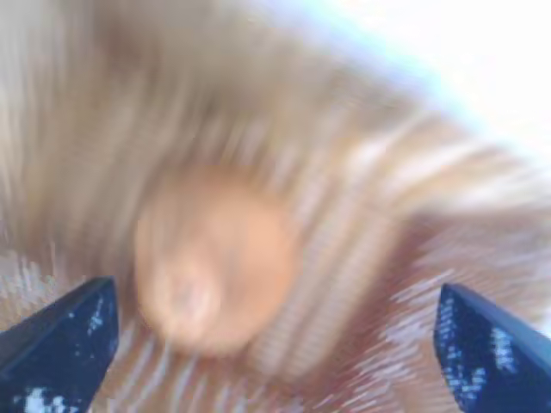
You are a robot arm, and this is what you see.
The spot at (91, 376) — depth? It's roughly 11 centimeters from the lens.
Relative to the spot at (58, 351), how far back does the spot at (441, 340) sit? Depth difference is 3 centimeters.
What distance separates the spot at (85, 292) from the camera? About 11 centimeters from the camera.
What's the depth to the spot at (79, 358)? 10 centimeters, roughly.
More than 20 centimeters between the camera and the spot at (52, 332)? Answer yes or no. No
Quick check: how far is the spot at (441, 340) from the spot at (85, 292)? 9 centimeters or so.
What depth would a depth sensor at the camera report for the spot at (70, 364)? Approximately 10 centimeters.
